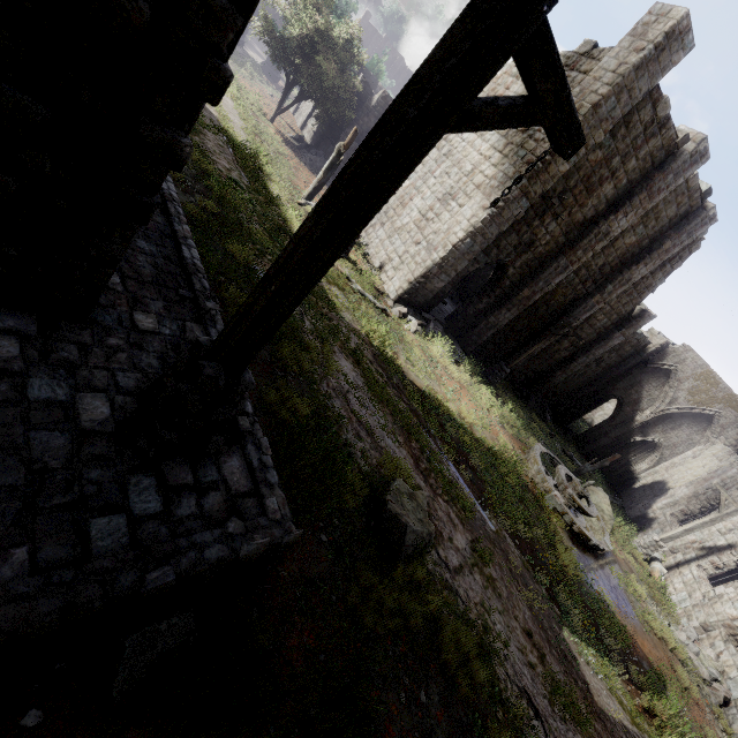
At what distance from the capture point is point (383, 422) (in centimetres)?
874

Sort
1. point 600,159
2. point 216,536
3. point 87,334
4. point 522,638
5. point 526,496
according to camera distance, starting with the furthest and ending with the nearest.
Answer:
1. point 600,159
2. point 526,496
3. point 522,638
4. point 87,334
5. point 216,536

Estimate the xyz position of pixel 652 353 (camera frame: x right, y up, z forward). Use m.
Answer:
(19.68, 1.08, 25.66)

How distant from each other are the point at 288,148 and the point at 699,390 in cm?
3152

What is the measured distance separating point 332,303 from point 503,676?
30.3 feet

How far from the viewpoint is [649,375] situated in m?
26.2

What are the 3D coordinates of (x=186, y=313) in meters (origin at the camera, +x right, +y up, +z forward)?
(-2.72, 0.83, 5.50)

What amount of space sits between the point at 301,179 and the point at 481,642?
2097 cm

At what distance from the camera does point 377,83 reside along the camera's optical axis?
3494 centimetres

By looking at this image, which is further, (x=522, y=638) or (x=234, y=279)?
(x=234, y=279)

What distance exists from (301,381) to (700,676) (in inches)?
630

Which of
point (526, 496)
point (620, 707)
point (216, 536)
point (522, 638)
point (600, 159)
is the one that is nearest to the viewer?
point (216, 536)

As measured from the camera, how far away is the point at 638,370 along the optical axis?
2645cm

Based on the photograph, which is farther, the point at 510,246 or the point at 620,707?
the point at 510,246

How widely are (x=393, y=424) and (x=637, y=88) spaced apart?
13.4 meters

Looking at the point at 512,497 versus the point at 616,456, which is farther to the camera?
the point at 616,456

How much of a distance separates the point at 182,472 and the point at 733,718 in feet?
57.0

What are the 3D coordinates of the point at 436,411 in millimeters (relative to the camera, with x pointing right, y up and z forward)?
(2102, -1312, 11500)

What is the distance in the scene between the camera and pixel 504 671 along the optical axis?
6141 mm

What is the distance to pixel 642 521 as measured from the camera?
23.0 metres

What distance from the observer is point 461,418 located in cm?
1249

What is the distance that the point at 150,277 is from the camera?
5.45 metres

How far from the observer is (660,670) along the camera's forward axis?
10000 mm
